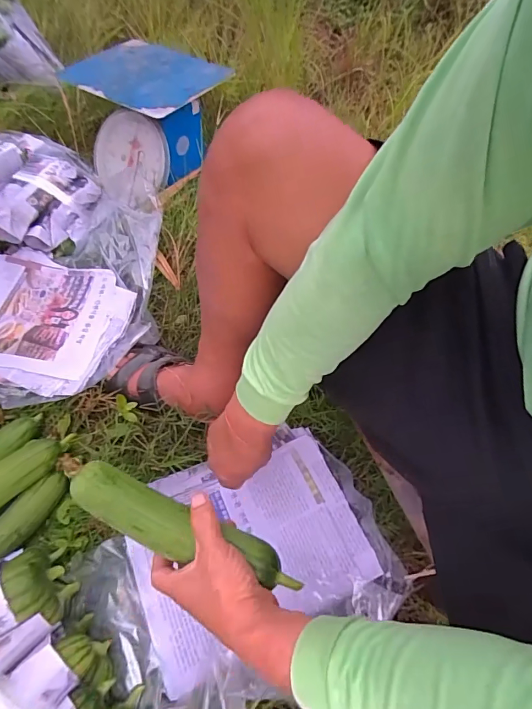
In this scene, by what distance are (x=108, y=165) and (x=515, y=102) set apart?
0.900m

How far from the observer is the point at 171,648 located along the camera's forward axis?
1.669 feet

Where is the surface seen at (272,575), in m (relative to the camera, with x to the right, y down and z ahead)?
(0.006, 0.218, 0.420)

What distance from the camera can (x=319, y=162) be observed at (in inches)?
13.20

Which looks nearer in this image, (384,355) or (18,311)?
(384,355)

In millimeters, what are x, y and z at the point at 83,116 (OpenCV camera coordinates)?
(-468, -611, 980)

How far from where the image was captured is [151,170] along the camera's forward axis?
833 millimetres

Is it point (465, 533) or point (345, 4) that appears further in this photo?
point (345, 4)

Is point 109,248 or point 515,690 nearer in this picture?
point 515,690

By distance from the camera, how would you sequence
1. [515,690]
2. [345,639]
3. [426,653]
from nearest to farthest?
[515,690] < [426,653] < [345,639]

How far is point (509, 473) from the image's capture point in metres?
0.323

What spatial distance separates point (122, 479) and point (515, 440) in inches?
14.44

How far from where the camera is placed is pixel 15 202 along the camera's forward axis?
75.7 centimetres

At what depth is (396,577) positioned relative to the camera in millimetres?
544

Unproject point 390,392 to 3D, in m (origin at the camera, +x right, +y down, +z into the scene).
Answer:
(0.112, 0.033, 0.369)

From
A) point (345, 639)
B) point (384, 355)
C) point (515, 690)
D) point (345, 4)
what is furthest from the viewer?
point (345, 4)

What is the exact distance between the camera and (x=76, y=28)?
111.6cm

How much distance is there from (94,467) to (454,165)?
1.355ft

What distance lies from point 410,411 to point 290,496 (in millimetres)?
313

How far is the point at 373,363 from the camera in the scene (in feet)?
1.217

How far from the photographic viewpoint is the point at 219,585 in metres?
0.379

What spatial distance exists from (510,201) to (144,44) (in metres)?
0.955

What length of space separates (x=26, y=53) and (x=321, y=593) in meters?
1.365
